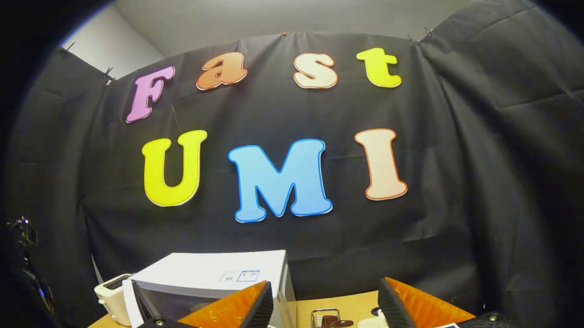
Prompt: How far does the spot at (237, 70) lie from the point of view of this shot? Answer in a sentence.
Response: Along the camera's viewing axis, the spot at (237, 70) is 0.794 meters out.

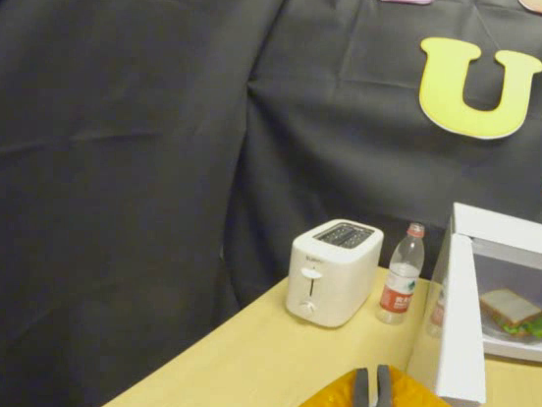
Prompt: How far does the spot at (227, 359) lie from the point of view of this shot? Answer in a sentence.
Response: Along the camera's viewing axis, the spot at (227, 359) is 0.467 meters out.

